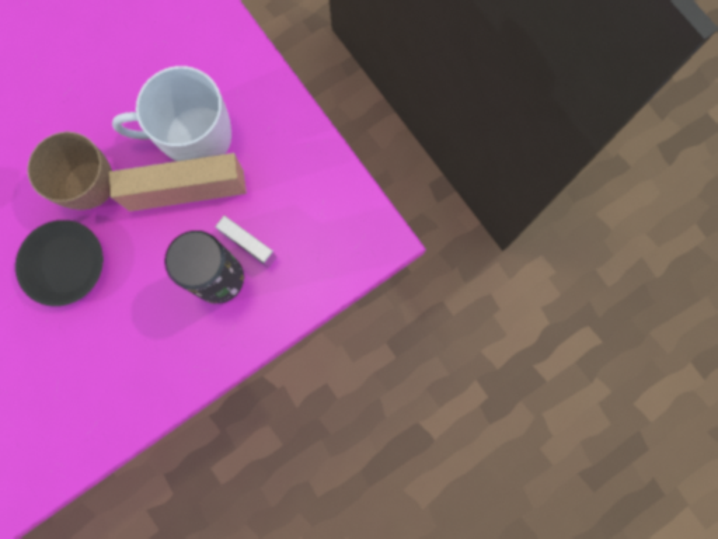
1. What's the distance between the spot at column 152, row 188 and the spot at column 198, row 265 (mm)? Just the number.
142
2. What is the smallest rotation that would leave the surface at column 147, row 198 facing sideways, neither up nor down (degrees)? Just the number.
1
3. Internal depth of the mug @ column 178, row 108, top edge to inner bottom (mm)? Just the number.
92
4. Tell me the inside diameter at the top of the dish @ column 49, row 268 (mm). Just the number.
101
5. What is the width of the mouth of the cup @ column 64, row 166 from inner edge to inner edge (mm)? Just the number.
84
